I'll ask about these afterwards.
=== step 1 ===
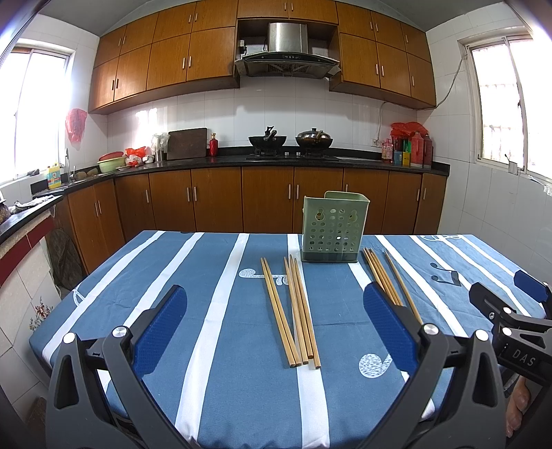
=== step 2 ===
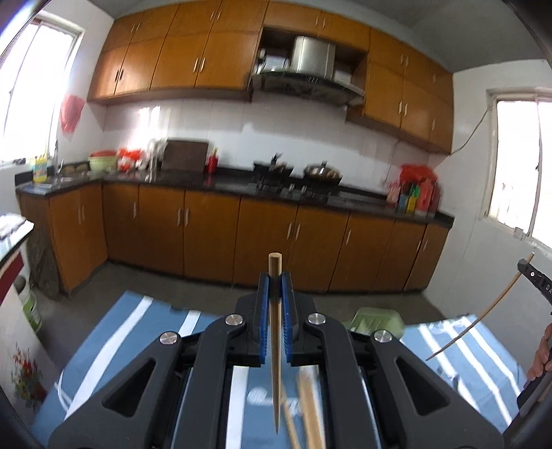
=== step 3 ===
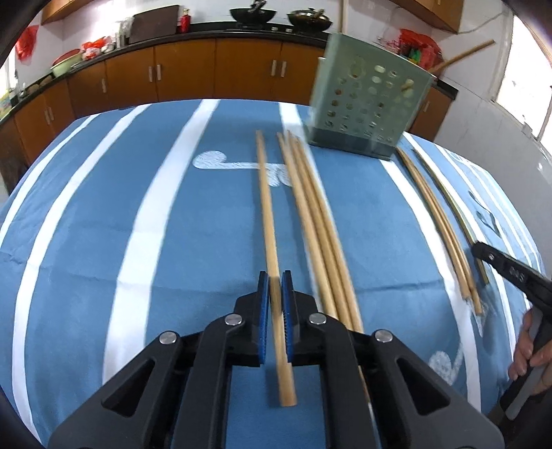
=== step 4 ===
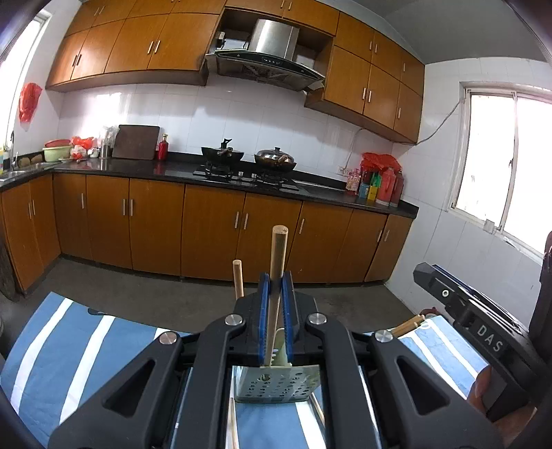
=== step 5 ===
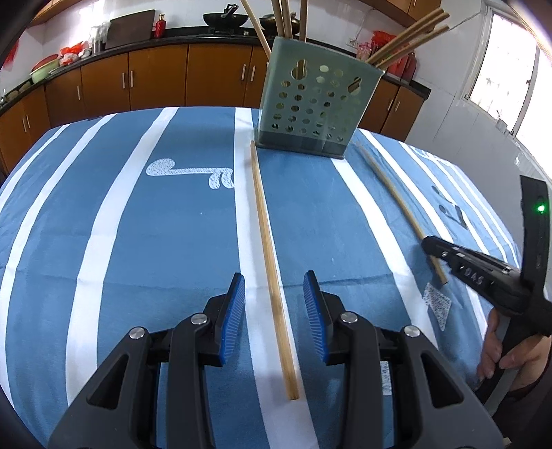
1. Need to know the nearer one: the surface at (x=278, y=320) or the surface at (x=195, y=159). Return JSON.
{"value": "surface at (x=278, y=320)"}
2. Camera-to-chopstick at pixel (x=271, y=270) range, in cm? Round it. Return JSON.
{"value_cm": 15}
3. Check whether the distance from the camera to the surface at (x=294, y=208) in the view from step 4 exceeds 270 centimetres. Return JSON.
{"value": false}
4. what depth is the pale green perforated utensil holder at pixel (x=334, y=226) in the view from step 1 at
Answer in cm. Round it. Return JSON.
{"value_cm": 42}
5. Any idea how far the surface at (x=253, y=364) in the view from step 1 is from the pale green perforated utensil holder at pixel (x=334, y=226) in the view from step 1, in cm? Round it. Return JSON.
{"value_cm": 30}
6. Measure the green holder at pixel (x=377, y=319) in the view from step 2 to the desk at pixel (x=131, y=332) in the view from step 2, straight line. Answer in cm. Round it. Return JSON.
{"value_cm": 51}
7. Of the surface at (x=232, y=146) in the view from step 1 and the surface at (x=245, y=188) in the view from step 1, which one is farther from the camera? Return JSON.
{"value": "surface at (x=232, y=146) in the view from step 1"}
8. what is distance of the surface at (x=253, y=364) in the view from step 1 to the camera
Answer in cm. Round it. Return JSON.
{"value_cm": 22}
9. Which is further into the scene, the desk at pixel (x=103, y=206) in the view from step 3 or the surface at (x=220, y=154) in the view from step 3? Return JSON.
{"value": "surface at (x=220, y=154) in the view from step 3"}
